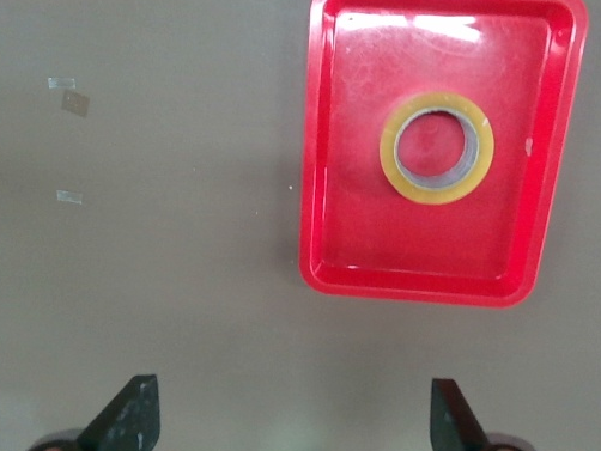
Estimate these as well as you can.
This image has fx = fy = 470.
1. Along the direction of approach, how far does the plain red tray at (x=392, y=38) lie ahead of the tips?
Around 33.5 cm.
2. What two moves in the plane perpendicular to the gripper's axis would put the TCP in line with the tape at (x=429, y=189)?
Right: 11.4 cm and up: 5.5 cm.
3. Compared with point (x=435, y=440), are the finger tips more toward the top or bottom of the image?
Top.
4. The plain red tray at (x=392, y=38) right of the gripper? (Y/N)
Y.
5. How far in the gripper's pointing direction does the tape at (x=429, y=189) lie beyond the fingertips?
Around 31.2 cm.
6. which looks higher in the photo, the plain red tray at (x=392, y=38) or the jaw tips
The plain red tray at (x=392, y=38).
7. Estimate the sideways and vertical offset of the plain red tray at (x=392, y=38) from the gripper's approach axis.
Right: 7.8 cm and up: 20.9 cm.
